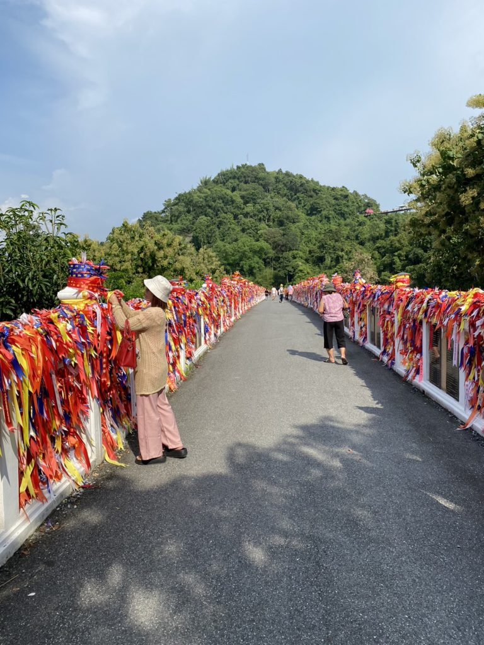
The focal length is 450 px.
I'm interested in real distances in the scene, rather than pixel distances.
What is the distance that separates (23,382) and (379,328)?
324 inches

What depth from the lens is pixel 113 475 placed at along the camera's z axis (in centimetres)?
393

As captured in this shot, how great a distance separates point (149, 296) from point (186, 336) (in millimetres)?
4421

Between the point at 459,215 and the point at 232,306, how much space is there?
10.3 m

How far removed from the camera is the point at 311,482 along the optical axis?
12.1 feet

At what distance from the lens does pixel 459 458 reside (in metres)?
4.16

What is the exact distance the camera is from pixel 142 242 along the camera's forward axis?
26.6 metres

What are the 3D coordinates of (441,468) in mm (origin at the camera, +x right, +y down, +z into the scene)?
(1753, 1282, 3938)

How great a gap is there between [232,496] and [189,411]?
2.54m

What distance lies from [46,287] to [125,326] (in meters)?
4.36

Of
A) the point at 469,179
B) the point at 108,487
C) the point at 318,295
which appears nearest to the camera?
the point at 108,487

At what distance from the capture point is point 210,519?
3.14m

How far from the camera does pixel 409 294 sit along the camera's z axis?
25.3ft

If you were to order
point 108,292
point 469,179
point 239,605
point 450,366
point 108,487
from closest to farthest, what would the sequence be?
point 239,605 < point 108,487 < point 108,292 < point 450,366 < point 469,179

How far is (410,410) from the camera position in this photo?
5699mm

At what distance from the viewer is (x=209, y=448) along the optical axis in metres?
4.55

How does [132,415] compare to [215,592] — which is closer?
[215,592]

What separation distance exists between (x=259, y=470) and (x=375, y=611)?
1785 mm

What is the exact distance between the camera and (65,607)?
2.34 meters

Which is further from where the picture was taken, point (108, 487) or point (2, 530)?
point (108, 487)

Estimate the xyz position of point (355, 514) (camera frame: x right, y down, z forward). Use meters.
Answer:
(0.81, 1.36, 3.18)

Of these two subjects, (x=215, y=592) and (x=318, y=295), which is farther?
(x=318, y=295)

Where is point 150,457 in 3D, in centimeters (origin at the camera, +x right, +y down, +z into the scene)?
(-84, 124, 412)
